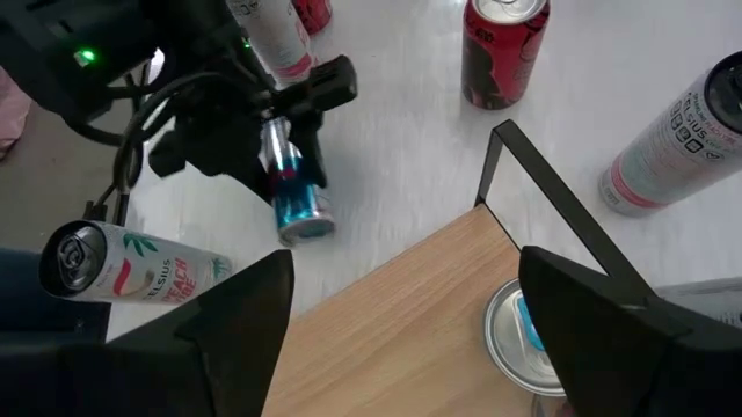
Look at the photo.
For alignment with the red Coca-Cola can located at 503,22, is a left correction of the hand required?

No.

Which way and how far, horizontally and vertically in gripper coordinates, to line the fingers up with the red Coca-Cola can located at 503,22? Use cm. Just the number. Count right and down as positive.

(8.7, -8.8)

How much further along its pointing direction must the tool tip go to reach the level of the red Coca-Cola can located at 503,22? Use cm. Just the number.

20.7

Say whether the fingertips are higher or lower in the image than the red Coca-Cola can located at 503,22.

Lower.

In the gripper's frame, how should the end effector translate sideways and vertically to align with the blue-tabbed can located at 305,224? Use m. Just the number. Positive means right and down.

(-0.066, 0.069)

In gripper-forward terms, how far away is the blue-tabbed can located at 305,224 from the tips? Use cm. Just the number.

20.1

